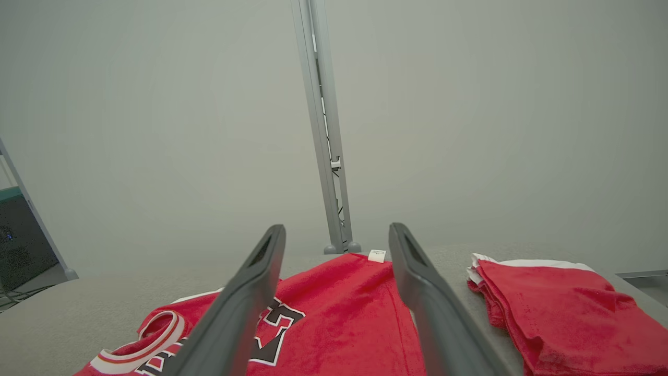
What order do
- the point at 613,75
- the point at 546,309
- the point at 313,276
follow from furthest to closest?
1. the point at 613,75
2. the point at 313,276
3. the point at 546,309

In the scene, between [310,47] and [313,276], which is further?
[310,47]

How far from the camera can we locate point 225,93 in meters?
0.657

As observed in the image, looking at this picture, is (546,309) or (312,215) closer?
(546,309)

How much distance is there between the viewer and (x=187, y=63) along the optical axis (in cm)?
64.3

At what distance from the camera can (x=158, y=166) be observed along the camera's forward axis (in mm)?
727

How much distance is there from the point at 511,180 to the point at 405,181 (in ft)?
0.885

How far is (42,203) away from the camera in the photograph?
794mm

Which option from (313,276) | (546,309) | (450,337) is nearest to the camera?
(450,337)

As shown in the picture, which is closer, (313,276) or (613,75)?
(313,276)

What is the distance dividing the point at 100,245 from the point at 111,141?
36.2 cm

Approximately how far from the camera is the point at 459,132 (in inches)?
25.04

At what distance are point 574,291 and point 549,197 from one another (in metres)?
0.539

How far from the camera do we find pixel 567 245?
26.95 inches

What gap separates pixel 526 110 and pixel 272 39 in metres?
0.632

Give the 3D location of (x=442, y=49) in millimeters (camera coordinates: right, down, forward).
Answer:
(259, -320, 589)

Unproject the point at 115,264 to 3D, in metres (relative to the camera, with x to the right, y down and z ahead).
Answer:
(-0.719, 0.256, 0.840)

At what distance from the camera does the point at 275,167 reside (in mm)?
701

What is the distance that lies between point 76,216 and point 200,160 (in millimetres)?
490

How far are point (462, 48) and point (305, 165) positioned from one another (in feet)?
1.537

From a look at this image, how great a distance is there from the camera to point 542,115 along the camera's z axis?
0.600 m

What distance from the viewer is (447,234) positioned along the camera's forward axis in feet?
2.350

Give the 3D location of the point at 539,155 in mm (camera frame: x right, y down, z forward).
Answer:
(520, -80, 627)
